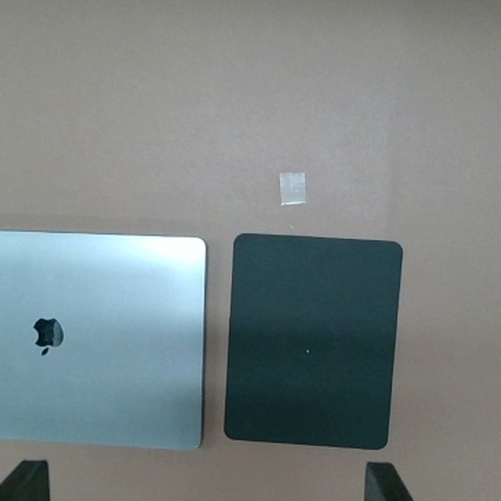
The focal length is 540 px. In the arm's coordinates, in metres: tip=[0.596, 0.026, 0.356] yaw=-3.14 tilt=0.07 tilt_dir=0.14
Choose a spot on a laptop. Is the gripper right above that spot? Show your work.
Laptop: pixel (54, 337)
Going straight down, the gripper lands at: (256, 299)
Error right in the image ≈ -0.200 m
Error up in the image ≈ -0.035 m
Image right, in the arm's axes = (cos(yaw), sin(yaw)) = (cos(-3.14), sin(-3.14)) = (-1.000, -0.002)
Image up, in the arm's axes = (-sin(yaw), cos(yaw)) = (0.002, -1.000)
Move = error right × image right + error up × image up = -0.200 × (-1.000, -0.002) + (-0.035) × (0.002, -1.000) = (0.200, 0.035) m
New position = tip + move = (0.596, 0.026) + (0.200, 0.035) = (0.796, 0.061) m
Distance to move = √(0.200² + 0.035²) = 0.203 m
Lined up (within 0.02 m)? 0.203 ≥ 0.02, so no
